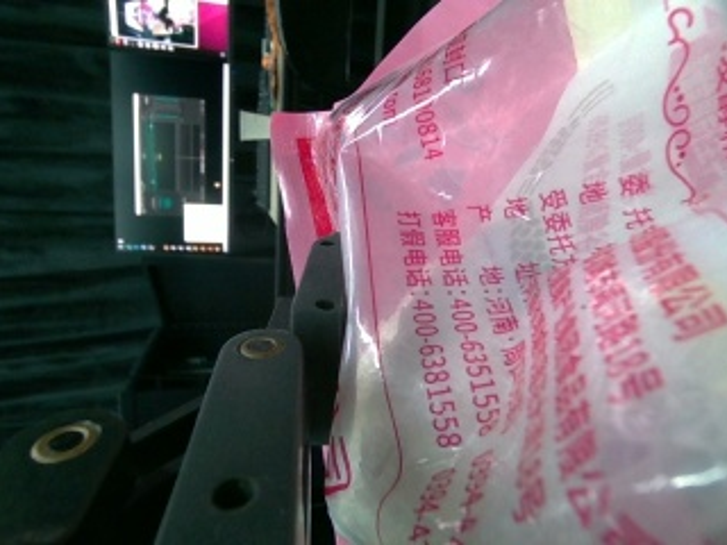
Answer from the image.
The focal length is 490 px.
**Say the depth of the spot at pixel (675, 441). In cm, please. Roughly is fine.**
5 cm

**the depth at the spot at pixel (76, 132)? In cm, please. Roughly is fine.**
223 cm

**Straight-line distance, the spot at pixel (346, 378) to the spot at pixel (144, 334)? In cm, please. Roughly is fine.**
254 cm

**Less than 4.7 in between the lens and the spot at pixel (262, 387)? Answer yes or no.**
yes

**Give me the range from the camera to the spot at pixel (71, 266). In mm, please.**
2298 mm

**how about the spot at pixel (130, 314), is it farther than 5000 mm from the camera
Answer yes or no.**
no

